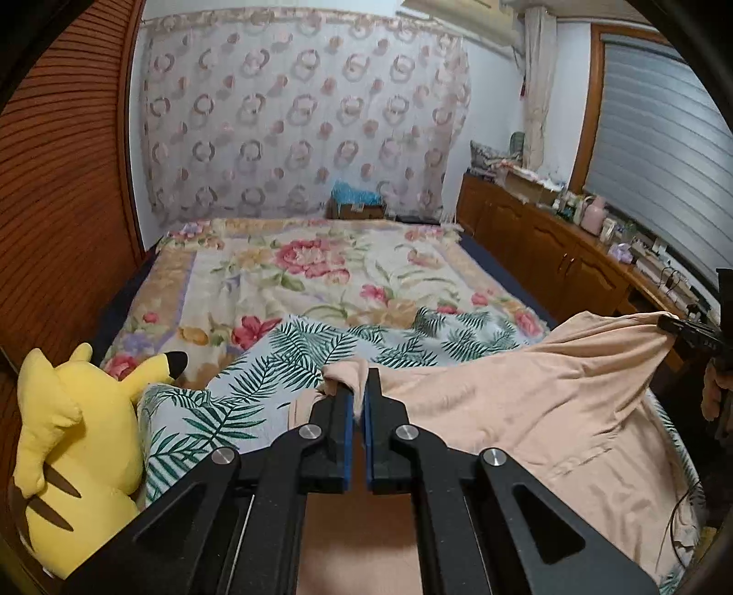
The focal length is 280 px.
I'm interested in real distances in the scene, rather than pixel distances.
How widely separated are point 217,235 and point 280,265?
1.162 ft

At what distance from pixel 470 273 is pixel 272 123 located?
1429mm

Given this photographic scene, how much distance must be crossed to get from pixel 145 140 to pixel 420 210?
2.027m

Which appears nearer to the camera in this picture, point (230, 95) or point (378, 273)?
point (378, 273)

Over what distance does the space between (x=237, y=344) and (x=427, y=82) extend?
1941 millimetres

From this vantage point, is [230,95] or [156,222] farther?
[156,222]

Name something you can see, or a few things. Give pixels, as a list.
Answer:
- peach garment [527,412]
- fern-print sheet [257,380]

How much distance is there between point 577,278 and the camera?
44.63 inches

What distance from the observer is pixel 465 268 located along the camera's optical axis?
3.572ft

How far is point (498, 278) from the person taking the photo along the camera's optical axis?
106.3 cm

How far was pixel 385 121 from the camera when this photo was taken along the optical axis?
1.571m

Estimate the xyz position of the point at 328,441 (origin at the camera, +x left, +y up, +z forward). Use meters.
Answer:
(0.009, -0.040, 0.079)

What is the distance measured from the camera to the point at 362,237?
3.884ft

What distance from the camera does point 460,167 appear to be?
189.9 cm

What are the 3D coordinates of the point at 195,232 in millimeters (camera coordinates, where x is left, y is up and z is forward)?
(673, 312, 1003)

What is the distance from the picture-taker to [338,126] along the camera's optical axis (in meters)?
1.535

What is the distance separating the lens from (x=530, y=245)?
1434mm

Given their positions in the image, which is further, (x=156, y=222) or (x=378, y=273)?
(x=156, y=222)
